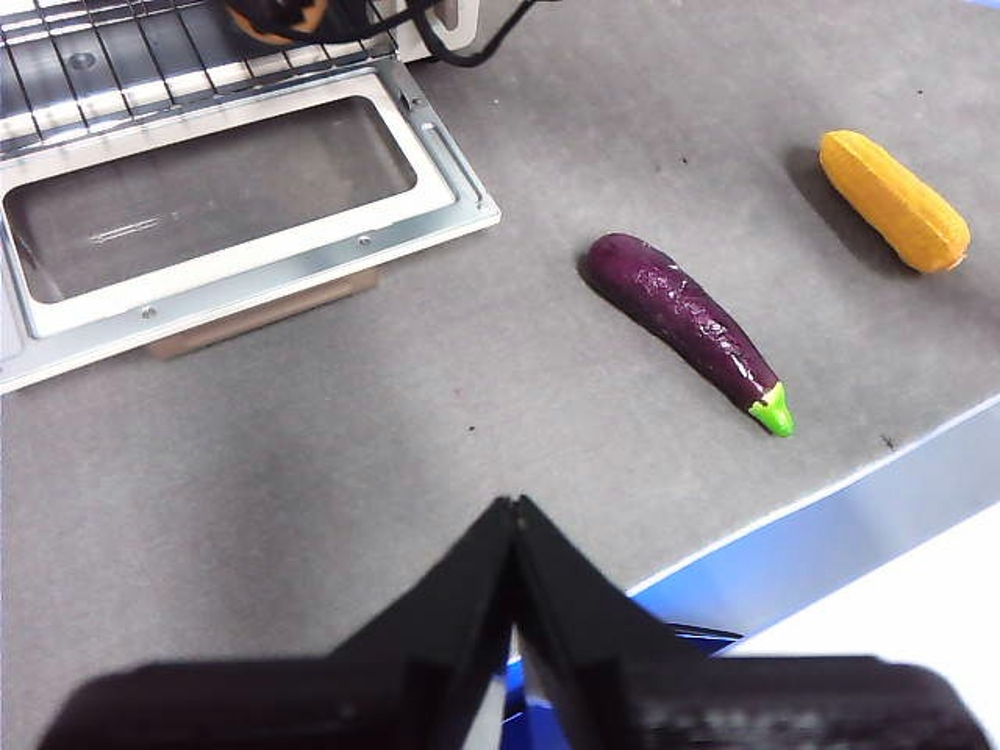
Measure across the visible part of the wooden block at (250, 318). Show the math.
True size ≈ 13.8 cm
Opposite edges: (152, 353), (378, 274)
Size in the image = √((378 - 152)² + (353 - 274)²) = 239 px
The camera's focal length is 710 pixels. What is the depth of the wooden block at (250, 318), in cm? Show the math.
Depth = focal length × true size / size in the image = 710 × 13.8 / 239 = 41.0 cm
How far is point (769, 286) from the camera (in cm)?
49.6
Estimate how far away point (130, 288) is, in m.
0.379
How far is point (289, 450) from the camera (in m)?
0.400
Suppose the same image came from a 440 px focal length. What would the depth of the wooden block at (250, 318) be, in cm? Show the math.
Depth = focal length × true size / size in the image = 440 × 13.8 / 239 = 25.4 cm
